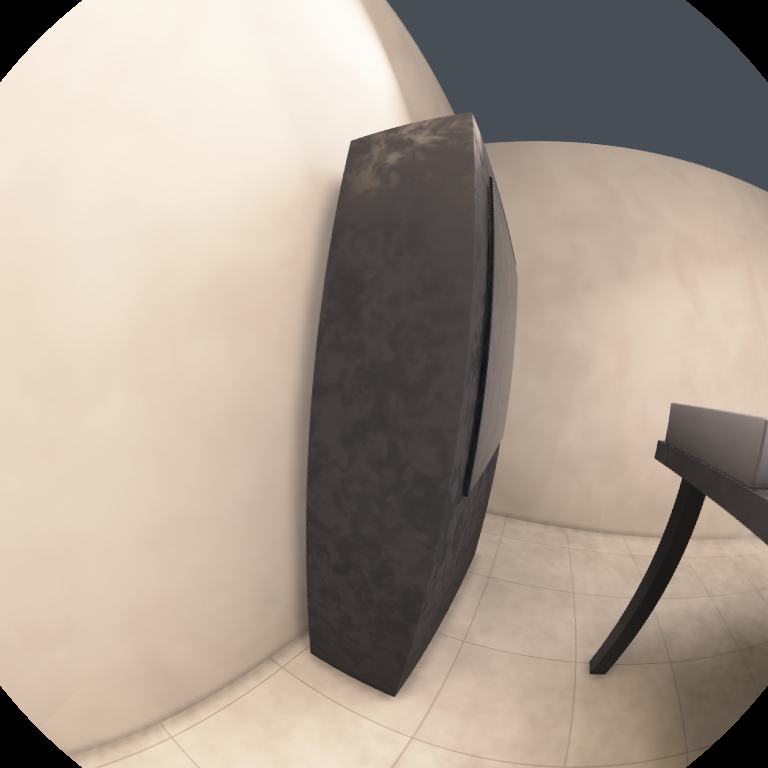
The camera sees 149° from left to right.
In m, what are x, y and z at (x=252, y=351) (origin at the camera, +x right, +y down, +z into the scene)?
(-0.234, -0.058, 0.487)

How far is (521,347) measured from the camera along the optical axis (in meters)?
1.569

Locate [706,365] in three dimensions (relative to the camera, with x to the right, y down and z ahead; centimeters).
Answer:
(189.3, -10.9, 97.2)

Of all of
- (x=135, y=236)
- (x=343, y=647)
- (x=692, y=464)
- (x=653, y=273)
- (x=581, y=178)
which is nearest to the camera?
(x=135, y=236)

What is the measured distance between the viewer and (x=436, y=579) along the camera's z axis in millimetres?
478

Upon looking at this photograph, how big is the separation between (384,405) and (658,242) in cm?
200.1

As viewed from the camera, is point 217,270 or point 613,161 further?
point 613,161

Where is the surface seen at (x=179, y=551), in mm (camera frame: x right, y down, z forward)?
(-350, 287, 361)

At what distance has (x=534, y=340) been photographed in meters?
1.530

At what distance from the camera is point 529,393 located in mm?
1549

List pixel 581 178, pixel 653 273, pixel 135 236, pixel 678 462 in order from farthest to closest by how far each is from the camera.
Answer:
pixel 581 178 → pixel 653 273 → pixel 678 462 → pixel 135 236

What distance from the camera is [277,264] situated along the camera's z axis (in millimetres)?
503

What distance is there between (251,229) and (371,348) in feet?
1.003

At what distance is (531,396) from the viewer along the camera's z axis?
5.062ft

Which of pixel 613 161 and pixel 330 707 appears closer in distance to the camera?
pixel 330 707

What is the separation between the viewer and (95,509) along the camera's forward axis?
0.787 ft

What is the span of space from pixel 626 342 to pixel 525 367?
64.8cm

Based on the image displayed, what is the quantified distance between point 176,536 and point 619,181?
2.593 m

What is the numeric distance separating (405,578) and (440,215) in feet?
2.040

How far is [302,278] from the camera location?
56.7cm

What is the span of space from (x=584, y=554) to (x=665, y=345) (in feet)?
4.083

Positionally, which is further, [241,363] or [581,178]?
[581,178]

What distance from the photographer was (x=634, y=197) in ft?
3.681
